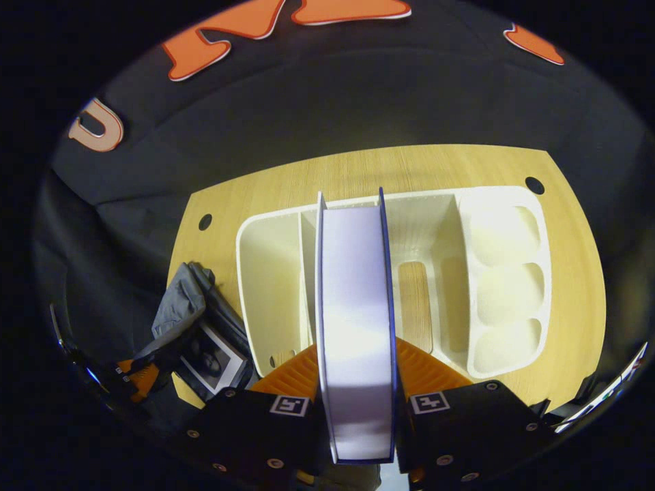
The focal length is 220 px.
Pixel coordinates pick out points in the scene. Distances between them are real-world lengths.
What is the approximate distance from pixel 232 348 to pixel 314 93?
52.7 centimetres

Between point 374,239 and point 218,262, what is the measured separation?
448mm

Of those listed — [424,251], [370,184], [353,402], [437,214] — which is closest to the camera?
[353,402]

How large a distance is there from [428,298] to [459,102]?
38.8cm

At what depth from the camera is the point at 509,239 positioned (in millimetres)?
144

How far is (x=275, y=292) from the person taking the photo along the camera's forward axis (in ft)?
0.990

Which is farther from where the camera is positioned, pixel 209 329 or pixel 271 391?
pixel 209 329

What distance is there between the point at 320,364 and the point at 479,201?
0.620ft

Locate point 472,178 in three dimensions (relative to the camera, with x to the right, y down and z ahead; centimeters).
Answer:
(28.6, -15.8, 35.0)

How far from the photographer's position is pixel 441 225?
0.729 ft

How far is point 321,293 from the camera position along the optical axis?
0.118 metres

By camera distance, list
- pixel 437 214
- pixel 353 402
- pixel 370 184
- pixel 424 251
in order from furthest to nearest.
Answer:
1. pixel 370 184
2. pixel 424 251
3. pixel 437 214
4. pixel 353 402

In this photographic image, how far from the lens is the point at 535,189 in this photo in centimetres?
29.1

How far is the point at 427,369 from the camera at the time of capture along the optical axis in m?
0.087

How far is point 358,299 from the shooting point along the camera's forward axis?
0.113 meters

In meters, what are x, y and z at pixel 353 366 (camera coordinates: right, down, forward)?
(0.011, 0.070, 0.095)

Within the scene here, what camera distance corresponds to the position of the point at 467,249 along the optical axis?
0.521ft

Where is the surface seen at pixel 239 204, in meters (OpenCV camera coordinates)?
(-0.223, -0.115, 0.512)

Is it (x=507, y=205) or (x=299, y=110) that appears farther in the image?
(x=299, y=110)

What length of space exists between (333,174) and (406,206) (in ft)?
0.966

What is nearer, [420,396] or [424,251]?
[420,396]

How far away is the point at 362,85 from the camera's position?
253 mm

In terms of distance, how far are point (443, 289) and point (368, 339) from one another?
210 mm
